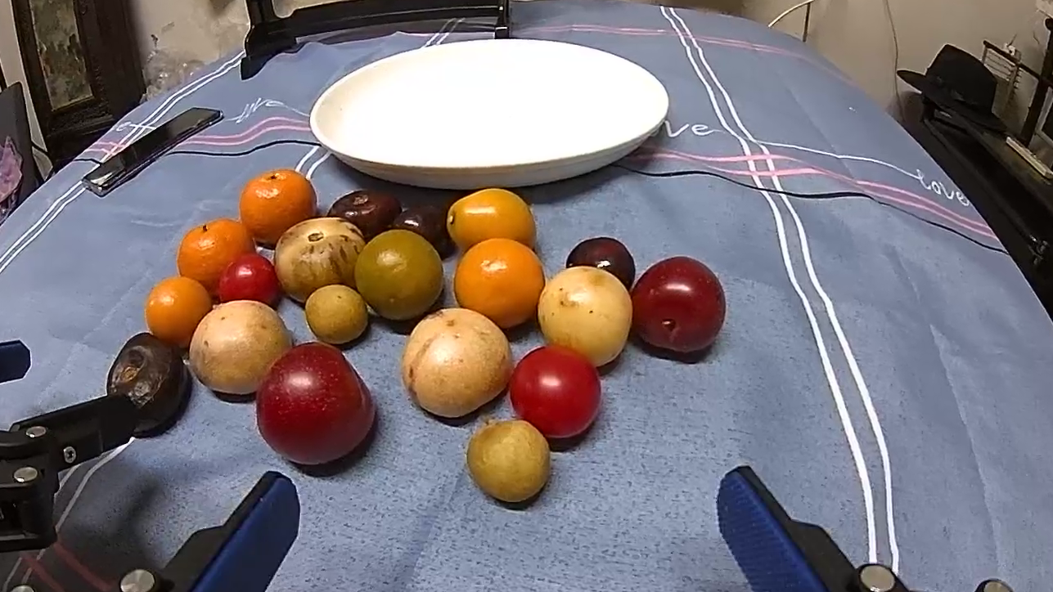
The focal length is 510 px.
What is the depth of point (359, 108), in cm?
36.0
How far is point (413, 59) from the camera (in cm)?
39.8
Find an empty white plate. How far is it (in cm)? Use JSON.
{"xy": [490, 110], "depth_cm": 36.1}
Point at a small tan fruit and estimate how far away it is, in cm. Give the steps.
Position in the image: (507, 459)
Edges: (473, 434), (545, 487)
Span in the image = sqrt((545 - 473)^2 + (487 - 434)^2) = 89 px
Real span ≈ 2.8 cm
Distance = focal length * real span / span in the image = 510 * 2.8 / 89 = 16.0 cm
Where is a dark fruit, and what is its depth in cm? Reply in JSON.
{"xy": [149, 380], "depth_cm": 17.3}
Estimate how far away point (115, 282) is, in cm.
25.0
